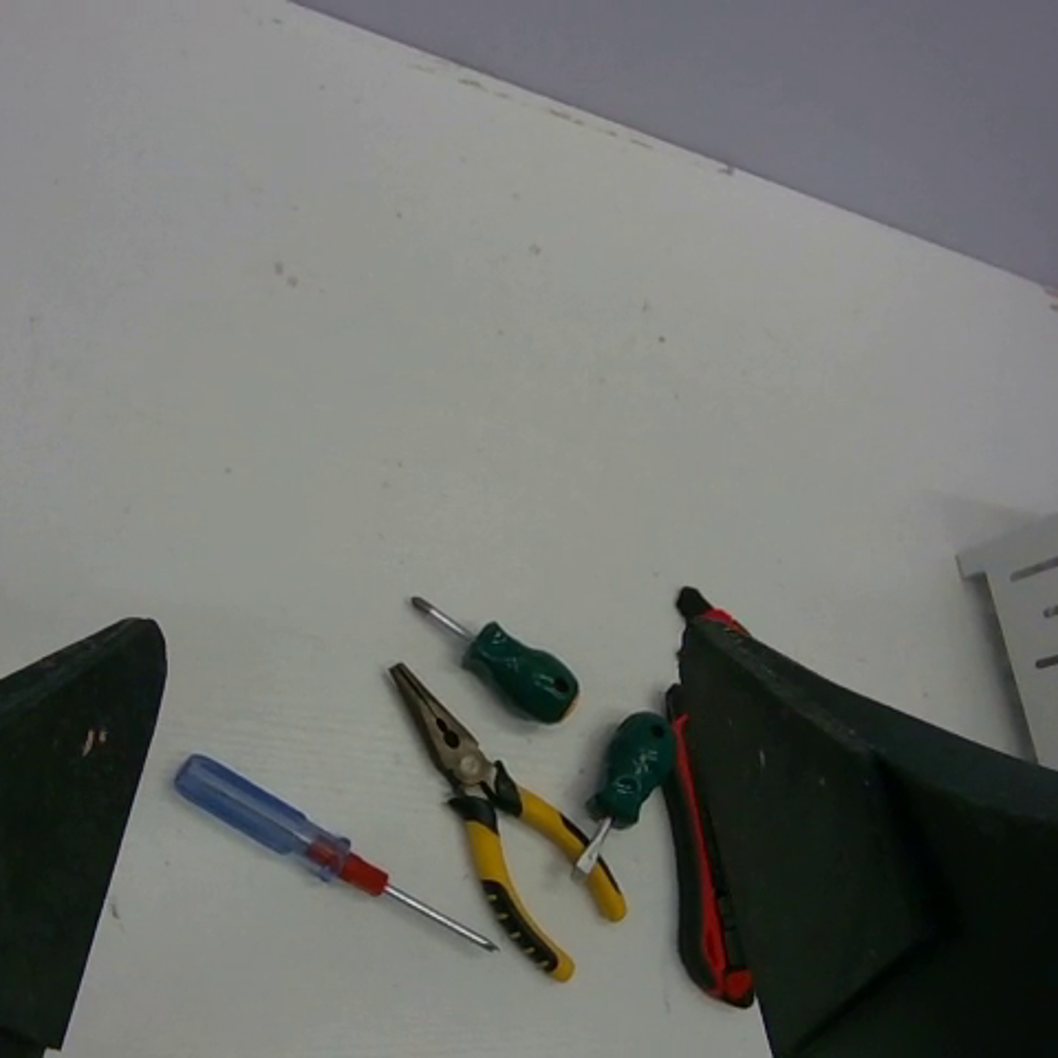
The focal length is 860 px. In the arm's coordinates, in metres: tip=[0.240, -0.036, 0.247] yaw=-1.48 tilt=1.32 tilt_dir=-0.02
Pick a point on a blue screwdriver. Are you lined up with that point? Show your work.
Blue screwdriver: pixel (261, 816)
Spot straight below the gripper: (224, 804)
Gap right in the image ≈ 0.016 m
Gap up in the image ≈ -0.004 m
Image right, in the arm's axes = (cos(yaw), sin(yaw)) = (cos(-1.48), sin(-1.48)) = (0.091, -0.996)
Image up, in the arm's axes = (-sin(yaw), cos(yaw)) = (0.996, 0.091)
Move = gap right * image right + gap up * image up = 0.016 * (0.091, -0.996) + (-0.004) * (0.996, 0.091) = (-0.003, -0.016) m
Goal = tip + move = (0.240, -0.036) + (-0.003, -0.016) = (0.237, -0.052) m
Distance to move = sqrt((-0.003)^2 + (-0.016)^2) = 0.016 m
Lined up (within 0.02 m)? 0.016 < 0.02, so yes
